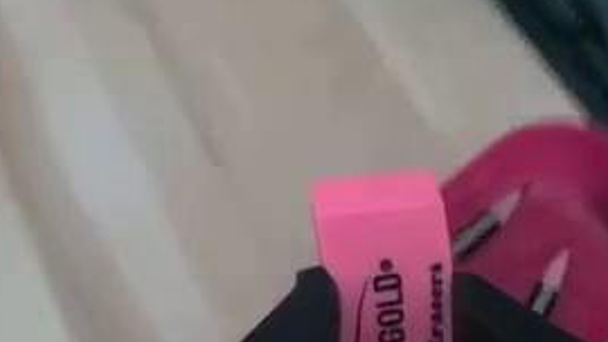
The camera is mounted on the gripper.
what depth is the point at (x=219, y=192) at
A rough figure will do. 25 centimeters
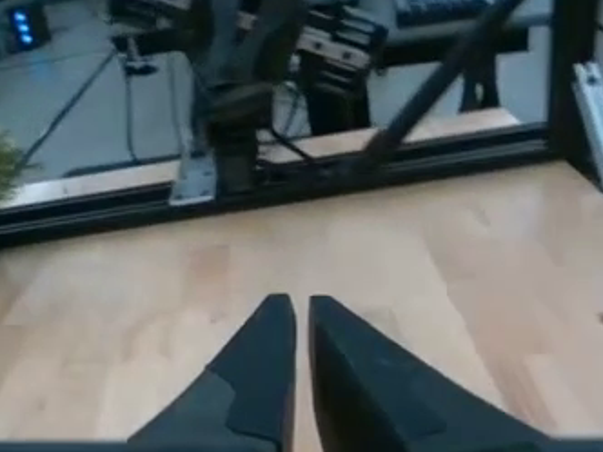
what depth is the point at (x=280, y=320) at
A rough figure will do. 9 centimeters
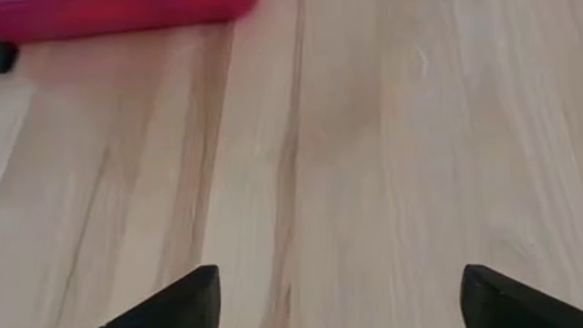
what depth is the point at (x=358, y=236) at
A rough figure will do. 24 centimeters
